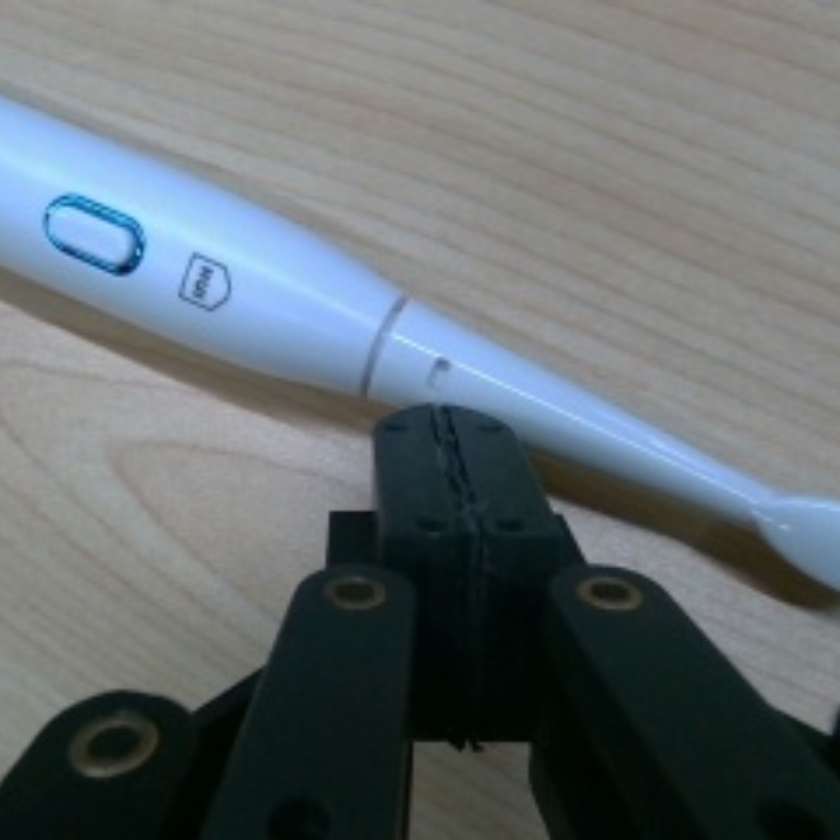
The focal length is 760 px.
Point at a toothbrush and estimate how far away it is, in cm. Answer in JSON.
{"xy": [162, 246], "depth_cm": 11.2}
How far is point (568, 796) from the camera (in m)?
0.07
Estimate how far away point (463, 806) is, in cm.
10.5
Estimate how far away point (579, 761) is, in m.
0.07
